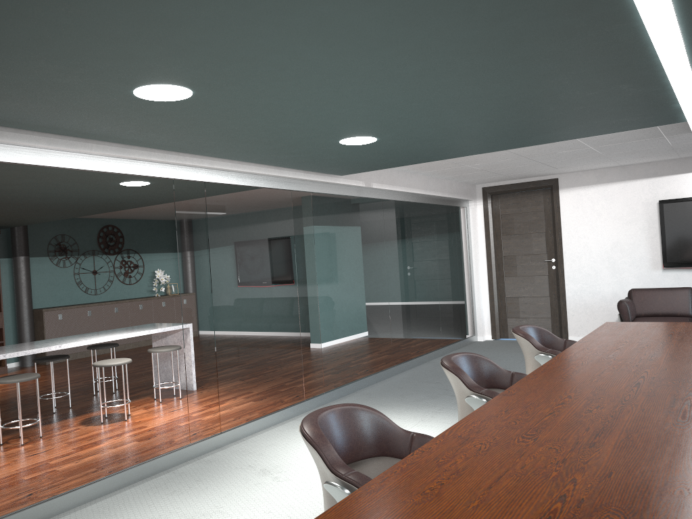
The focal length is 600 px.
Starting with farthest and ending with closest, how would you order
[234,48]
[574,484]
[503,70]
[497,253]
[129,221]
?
[129,221]
[497,253]
[503,70]
[234,48]
[574,484]

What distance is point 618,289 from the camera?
749cm

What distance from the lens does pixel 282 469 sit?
3.69 meters

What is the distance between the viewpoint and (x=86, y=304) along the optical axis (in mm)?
9432

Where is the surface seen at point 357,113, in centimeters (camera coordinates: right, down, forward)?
(6, -77, 319)

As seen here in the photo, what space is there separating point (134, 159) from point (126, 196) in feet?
8.06

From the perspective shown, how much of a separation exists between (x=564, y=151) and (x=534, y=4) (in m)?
4.33

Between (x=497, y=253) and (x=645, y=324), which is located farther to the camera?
(x=497, y=253)

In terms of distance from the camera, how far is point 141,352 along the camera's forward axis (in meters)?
9.50

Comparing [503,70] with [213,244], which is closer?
[503,70]

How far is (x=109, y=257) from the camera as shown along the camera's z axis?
10215 millimetres

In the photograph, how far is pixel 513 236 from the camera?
8235 mm

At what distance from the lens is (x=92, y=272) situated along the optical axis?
32.6 feet

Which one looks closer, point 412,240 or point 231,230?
point 231,230

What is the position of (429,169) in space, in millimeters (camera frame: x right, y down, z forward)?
(918, -992, 6590)

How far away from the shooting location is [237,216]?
4509mm

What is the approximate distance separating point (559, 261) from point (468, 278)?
1212 millimetres

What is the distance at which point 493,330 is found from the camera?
8380mm

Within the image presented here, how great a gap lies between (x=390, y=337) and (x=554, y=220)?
3035 millimetres

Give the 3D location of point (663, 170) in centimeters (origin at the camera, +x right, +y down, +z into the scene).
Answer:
(379, -106, 717)

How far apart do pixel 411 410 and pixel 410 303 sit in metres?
2.05

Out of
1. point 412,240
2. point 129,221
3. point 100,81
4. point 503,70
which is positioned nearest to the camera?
point 100,81

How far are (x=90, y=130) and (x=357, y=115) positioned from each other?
4.66 feet
